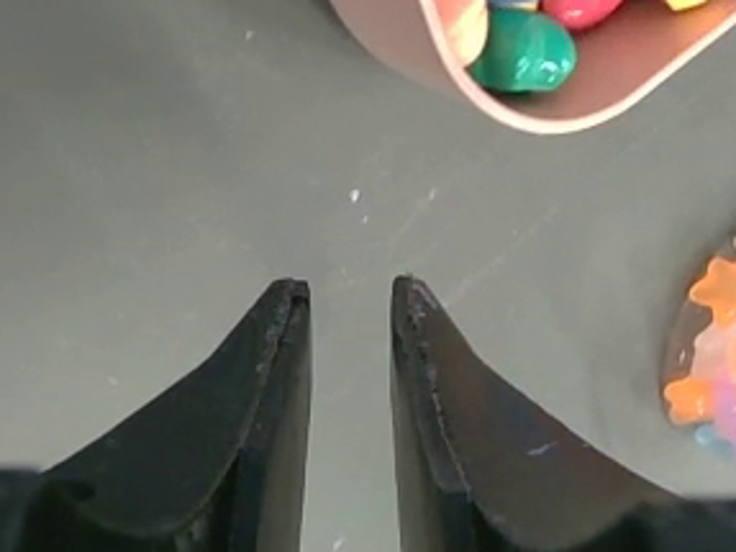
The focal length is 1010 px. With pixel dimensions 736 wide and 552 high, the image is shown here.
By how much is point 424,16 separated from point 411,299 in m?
0.04

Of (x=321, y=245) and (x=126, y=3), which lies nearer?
(x=126, y=3)

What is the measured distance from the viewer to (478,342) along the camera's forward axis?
0.26m

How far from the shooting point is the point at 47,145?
0.17 meters

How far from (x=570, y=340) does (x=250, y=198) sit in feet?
0.38

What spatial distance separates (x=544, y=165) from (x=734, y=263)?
90 mm

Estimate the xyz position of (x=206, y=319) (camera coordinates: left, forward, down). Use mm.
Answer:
(34, 209, 9)

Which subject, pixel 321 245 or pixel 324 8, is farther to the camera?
pixel 321 245

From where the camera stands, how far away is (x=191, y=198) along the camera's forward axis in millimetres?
195

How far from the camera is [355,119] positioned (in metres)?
0.21

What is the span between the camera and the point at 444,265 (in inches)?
9.48

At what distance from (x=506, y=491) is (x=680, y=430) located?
0.27m

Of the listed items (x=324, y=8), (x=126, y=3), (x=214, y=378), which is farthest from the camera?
(x=324, y=8)

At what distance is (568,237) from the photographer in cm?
26.2

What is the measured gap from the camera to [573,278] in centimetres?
26.9

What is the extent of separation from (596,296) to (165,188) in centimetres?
13.5

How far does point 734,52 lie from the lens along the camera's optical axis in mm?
270

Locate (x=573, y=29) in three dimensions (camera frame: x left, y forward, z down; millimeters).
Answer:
(-43, 205, -51)

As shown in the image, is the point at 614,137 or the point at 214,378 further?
the point at 614,137

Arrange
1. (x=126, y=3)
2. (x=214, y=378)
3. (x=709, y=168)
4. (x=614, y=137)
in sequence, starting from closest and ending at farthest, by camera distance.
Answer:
(x=214, y=378) < (x=126, y=3) < (x=614, y=137) < (x=709, y=168)

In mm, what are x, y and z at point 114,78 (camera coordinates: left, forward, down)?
(46, 176, -35)

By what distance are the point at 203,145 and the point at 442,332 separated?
0.09 metres

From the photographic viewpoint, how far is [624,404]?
305 mm
